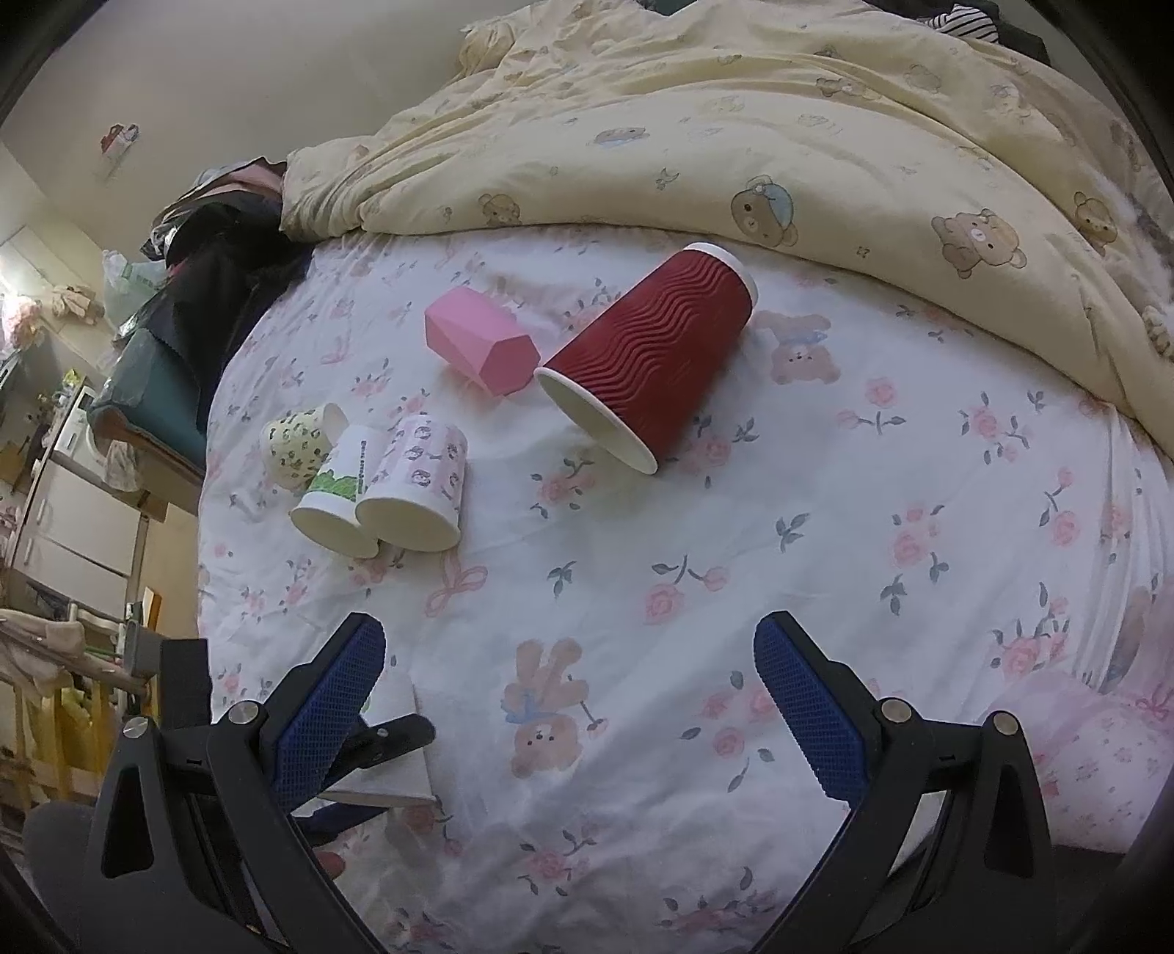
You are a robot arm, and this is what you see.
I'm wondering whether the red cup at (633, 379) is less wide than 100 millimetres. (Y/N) Y
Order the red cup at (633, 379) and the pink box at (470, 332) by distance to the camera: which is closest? the red cup
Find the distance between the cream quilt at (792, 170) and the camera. 228 millimetres
